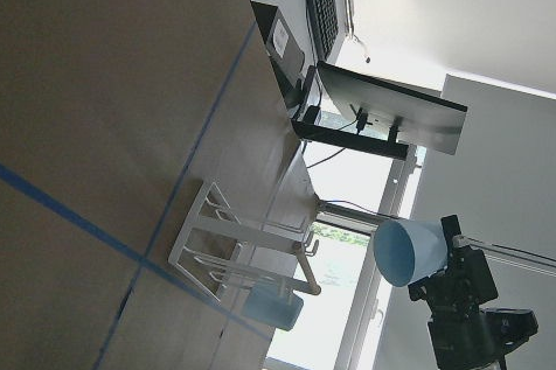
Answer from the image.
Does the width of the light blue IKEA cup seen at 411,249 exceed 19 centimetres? No.
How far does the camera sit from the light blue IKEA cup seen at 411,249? 67.1 centimetres.
